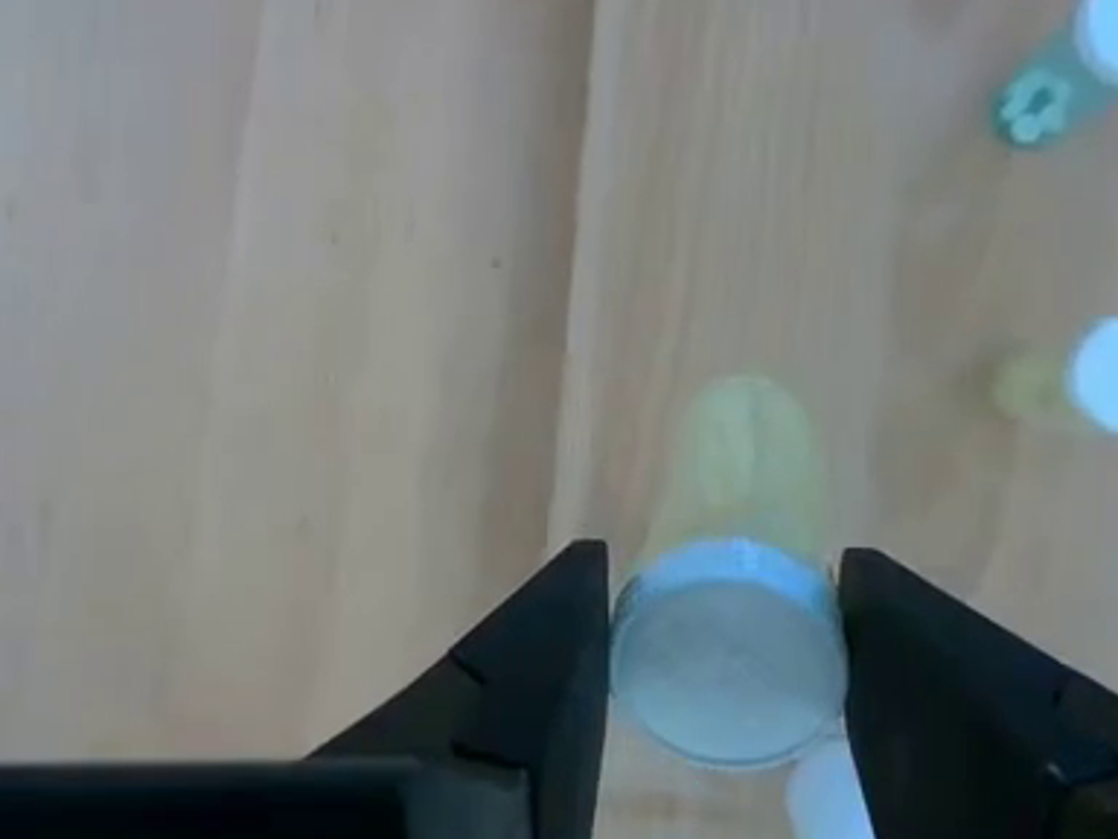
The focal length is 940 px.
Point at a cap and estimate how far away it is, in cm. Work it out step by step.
Pixel: (729, 656)
Opposite edges: (729, 540), (729, 767)
Apparent size = 767 - 540 = 227 px
Physical size ≈ 2.5 cm
Depth = focal length × physical size / apparent size = 940 × 2.5 / 227 = 10.4 cm
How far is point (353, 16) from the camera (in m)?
0.314
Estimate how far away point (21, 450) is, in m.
0.308
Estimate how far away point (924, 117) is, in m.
0.278
